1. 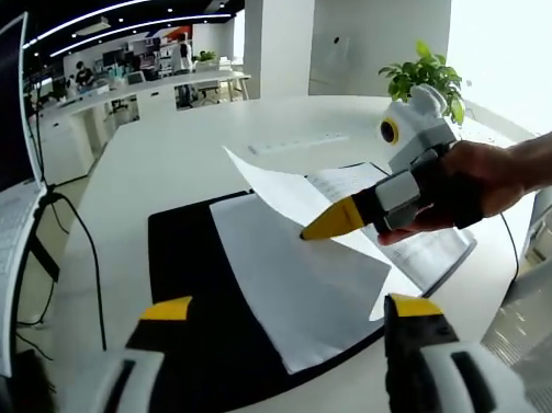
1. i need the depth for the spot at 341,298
241mm.
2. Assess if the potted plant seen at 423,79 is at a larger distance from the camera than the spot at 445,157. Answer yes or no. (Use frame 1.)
Yes.
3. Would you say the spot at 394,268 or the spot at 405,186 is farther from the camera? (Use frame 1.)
The spot at 394,268.
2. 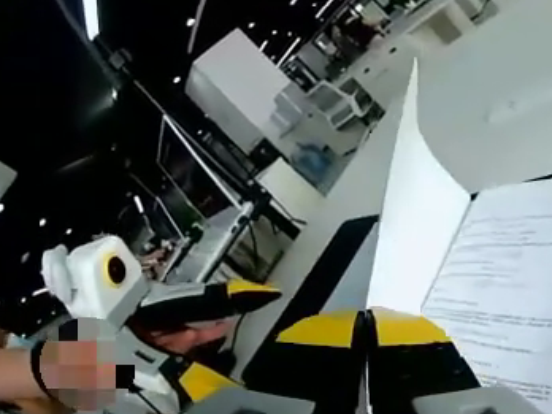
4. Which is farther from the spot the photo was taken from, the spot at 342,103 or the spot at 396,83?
The spot at 342,103.
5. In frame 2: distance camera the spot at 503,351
163mm.
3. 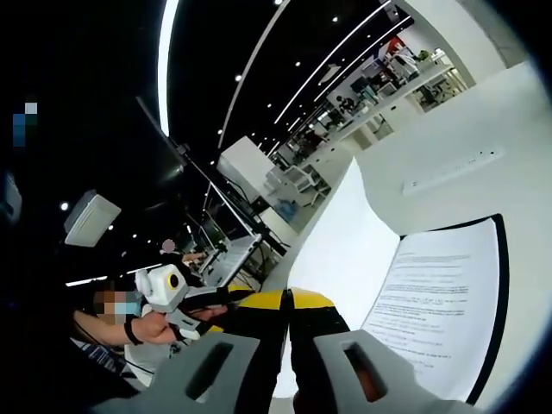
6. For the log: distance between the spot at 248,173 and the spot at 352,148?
2731mm.
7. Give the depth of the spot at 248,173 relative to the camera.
4455mm.
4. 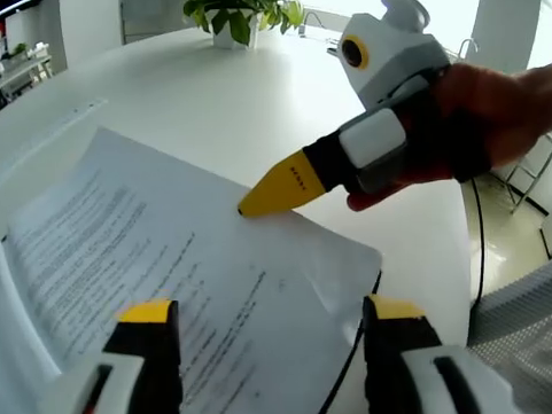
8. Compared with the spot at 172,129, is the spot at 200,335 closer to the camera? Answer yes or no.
Yes.
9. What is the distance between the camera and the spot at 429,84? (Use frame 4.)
109mm.
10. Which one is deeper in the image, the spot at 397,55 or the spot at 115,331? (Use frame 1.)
The spot at 397,55.
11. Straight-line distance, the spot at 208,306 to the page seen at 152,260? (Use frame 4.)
52mm.
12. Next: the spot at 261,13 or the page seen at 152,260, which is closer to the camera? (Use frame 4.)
The page seen at 152,260.
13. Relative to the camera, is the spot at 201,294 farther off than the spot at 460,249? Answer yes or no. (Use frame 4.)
No.
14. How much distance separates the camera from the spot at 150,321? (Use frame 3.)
209mm.
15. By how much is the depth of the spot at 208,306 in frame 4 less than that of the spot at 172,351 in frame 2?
154mm.
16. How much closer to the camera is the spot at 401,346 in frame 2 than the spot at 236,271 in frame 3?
460mm.
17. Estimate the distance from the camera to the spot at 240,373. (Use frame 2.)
482mm.
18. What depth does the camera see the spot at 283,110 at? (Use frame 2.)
4077mm.
